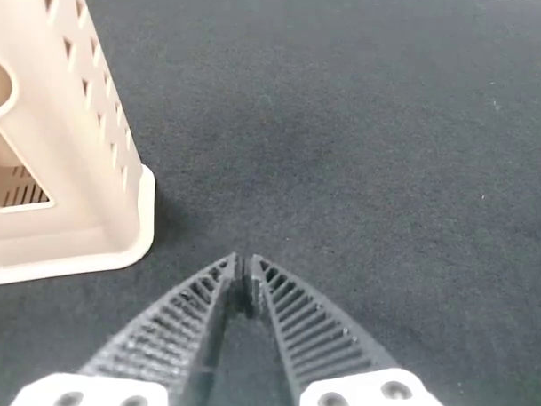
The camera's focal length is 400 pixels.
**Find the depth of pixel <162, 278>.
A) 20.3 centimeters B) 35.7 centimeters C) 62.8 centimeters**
A

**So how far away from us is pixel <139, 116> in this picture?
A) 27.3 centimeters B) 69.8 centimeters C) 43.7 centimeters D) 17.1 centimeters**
A

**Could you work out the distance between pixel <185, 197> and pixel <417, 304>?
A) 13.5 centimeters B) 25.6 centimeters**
A

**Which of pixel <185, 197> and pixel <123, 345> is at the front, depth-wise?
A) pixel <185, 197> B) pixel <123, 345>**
B

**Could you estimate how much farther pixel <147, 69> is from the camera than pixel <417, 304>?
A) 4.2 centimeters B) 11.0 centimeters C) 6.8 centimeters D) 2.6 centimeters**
B

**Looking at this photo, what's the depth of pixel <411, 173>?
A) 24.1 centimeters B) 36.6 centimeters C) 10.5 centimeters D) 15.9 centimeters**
A

